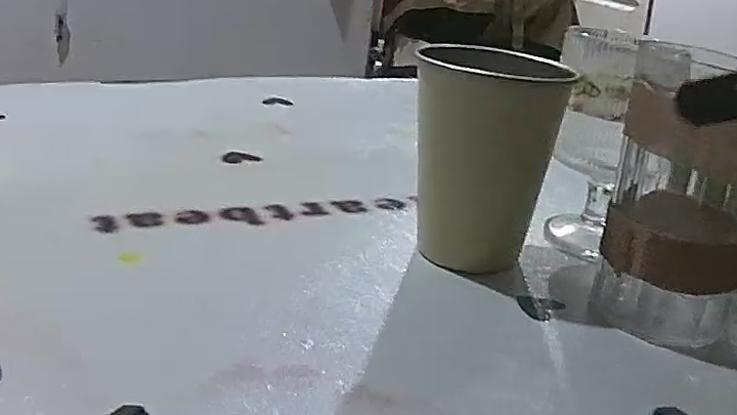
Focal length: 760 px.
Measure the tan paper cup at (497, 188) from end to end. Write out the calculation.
Physical size: about 12.2 cm
Edge pixels: (497, 49), (497, 271)
Size in the image = 271 - 49 = 222 px
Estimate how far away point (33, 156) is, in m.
0.472
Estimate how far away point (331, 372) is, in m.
0.287
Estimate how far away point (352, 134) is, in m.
0.598
